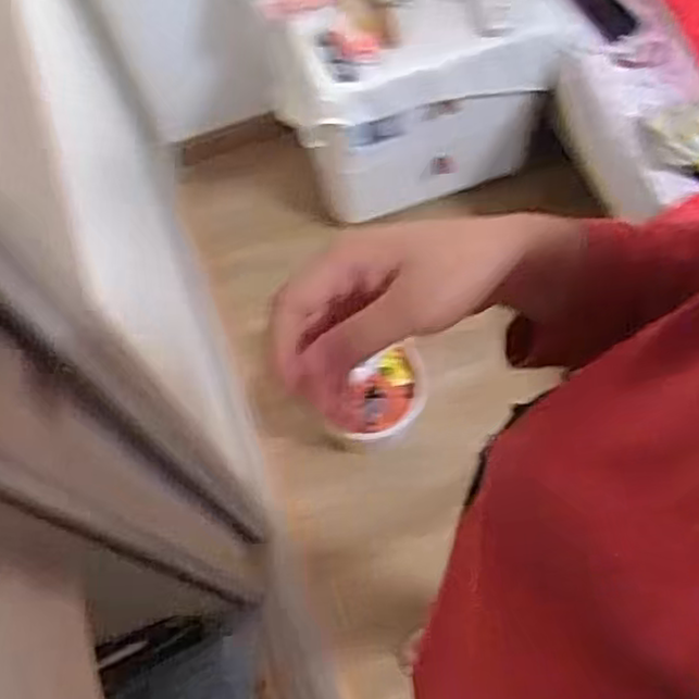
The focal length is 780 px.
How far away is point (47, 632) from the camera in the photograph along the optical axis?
0.698 metres

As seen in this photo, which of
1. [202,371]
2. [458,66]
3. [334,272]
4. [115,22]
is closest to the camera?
[334,272]

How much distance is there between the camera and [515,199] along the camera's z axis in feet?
5.278

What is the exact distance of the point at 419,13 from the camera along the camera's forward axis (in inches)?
50.82

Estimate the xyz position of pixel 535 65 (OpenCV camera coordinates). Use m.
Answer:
(0.316, -0.482, 1.311)

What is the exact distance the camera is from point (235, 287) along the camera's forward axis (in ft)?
5.191

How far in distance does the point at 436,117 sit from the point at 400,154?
0.102m

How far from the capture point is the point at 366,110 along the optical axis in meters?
1.258

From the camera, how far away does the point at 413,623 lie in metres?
1.360

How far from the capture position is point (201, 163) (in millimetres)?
1757

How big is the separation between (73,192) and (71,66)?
0.994 ft

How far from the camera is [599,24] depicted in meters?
1.296

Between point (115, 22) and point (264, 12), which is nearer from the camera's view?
point (264, 12)

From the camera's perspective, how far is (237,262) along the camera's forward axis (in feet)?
5.496

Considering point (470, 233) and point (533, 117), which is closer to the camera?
point (470, 233)

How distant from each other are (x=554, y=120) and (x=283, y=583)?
96.3 centimetres

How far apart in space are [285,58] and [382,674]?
109.0cm

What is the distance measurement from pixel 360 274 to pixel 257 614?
3.325 ft

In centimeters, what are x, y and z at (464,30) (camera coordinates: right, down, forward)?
(18.8, -51.8, 125.5)

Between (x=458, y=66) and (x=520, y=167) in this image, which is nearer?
(x=458, y=66)

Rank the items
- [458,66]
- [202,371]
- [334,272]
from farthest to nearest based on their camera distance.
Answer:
[202,371]
[458,66]
[334,272]

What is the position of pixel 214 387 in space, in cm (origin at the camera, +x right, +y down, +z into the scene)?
(-28.9, 8.1, 168.4)

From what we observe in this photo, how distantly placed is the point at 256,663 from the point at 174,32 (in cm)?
114.1
